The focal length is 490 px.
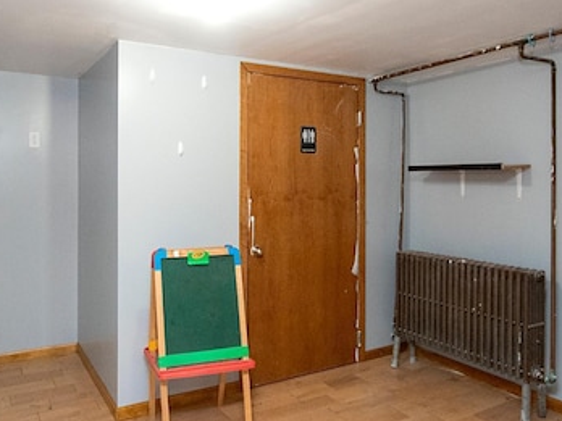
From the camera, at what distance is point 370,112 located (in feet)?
13.0

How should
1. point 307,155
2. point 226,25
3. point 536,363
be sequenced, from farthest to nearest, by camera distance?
point 307,155 > point 536,363 > point 226,25

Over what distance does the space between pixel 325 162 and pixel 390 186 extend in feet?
2.28

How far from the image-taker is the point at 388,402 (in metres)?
3.28

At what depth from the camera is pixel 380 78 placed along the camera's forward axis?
391cm

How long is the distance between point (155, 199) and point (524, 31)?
238cm

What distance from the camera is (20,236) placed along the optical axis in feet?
12.7

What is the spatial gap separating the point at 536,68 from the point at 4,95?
3.84m

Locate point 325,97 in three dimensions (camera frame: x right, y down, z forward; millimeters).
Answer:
(332, -864, 3710)

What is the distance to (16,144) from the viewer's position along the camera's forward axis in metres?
3.80

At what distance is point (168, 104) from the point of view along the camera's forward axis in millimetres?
3052

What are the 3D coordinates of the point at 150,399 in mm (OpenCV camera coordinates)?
(-790, 1134, 3003)

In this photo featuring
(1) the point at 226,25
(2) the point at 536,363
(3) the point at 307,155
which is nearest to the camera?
(1) the point at 226,25

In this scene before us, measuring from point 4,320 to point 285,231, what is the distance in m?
2.34

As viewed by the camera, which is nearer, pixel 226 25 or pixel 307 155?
pixel 226 25

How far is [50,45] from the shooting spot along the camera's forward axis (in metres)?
2.99

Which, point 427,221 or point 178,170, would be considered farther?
point 427,221

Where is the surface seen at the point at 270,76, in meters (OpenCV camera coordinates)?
(-0.08, -0.96, 3.45)

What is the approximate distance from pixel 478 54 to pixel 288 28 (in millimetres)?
1337

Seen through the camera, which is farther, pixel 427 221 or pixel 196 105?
pixel 427 221

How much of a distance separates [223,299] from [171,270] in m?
0.35

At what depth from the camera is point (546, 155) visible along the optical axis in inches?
124

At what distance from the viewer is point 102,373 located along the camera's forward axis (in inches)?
133
